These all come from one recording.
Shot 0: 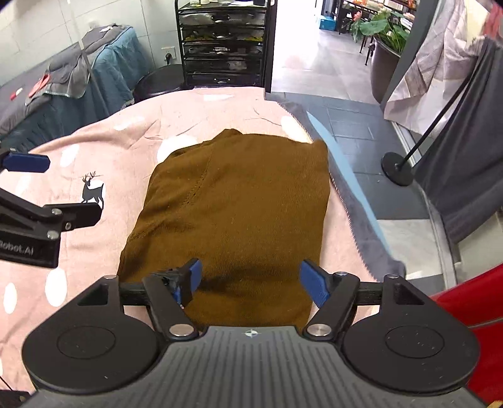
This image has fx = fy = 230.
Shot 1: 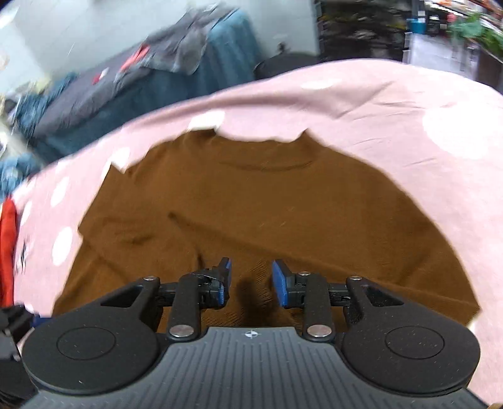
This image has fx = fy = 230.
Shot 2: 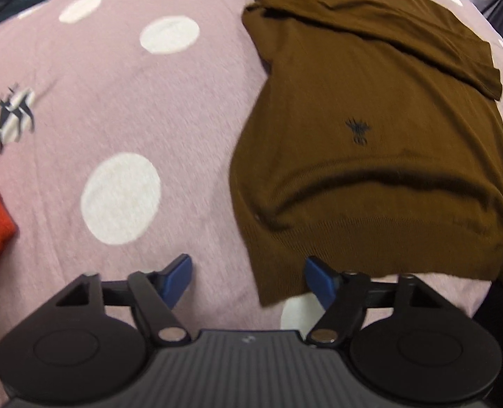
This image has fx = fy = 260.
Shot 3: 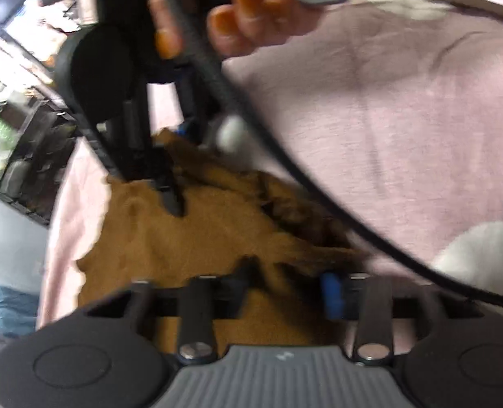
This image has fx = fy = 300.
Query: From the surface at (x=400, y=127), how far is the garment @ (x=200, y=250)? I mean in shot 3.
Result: ~0.138 meters
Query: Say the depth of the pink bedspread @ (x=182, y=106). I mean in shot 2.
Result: The camera is 0.197 meters from the pink bedspread @ (x=182, y=106).
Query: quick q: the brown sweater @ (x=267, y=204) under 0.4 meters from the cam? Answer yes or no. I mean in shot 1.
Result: Yes.
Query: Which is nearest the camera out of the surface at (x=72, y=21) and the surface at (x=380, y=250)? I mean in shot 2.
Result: The surface at (x=380, y=250) is nearer.
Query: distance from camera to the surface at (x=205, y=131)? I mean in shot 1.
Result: I'd say 0.309 meters.
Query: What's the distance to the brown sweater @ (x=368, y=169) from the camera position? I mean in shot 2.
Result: About 0.186 meters from the camera.
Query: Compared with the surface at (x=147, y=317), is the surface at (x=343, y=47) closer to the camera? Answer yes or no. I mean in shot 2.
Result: No.
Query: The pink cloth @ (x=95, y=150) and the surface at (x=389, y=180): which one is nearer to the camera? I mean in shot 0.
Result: The pink cloth @ (x=95, y=150), by the look of it.
